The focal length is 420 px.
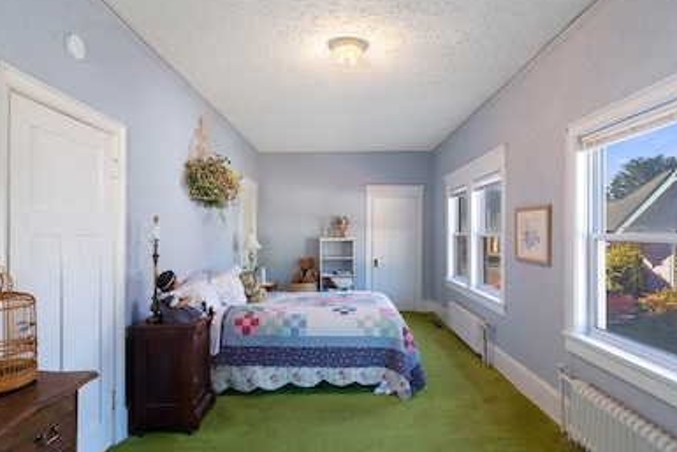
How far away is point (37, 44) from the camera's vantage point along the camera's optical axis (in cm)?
197

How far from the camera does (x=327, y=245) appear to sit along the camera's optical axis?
6775 mm

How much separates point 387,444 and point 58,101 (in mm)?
2618

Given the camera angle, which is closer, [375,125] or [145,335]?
[145,335]

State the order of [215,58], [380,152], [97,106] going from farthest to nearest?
[380,152]
[215,58]
[97,106]

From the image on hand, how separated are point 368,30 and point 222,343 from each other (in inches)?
103

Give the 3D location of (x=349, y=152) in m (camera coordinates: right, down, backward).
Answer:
(0.19, -1.19, -6.72)

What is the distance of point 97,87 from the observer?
241 cm

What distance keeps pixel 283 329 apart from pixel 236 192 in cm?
167

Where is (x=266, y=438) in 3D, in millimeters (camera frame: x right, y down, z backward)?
(-449, 1344, -2687)

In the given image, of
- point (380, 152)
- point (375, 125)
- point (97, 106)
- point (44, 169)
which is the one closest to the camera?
point (44, 169)

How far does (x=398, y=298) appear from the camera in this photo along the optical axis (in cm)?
672

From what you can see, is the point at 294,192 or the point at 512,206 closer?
the point at 512,206

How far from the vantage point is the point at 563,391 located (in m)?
2.59

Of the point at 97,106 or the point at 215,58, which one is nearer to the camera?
the point at 97,106

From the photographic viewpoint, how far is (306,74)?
345 centimetres

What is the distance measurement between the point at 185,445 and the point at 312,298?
6.29 feet

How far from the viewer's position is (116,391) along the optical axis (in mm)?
2648

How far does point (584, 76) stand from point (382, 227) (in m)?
4.49

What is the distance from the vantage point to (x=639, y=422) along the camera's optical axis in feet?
6.11

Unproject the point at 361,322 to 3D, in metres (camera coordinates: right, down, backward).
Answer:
(0.20, 0.80, -3.50)

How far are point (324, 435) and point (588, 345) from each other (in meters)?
1.71

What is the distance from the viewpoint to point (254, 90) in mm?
3856
